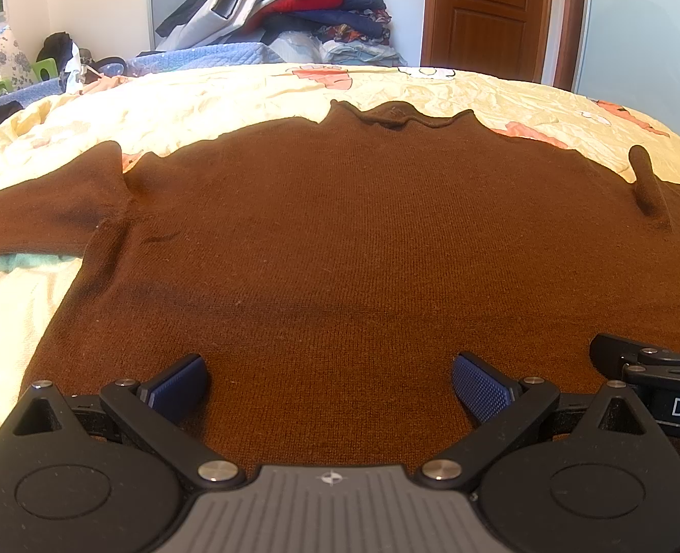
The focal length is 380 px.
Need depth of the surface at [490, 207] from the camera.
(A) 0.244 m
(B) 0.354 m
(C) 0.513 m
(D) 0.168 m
A
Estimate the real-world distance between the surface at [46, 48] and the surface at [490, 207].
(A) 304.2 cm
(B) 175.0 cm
A
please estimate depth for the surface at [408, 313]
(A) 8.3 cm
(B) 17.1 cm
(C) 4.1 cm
B
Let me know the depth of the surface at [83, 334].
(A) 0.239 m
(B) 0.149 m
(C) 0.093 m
B
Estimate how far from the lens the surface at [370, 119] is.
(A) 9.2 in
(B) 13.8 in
B
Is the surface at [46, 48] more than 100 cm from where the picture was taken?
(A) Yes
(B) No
A
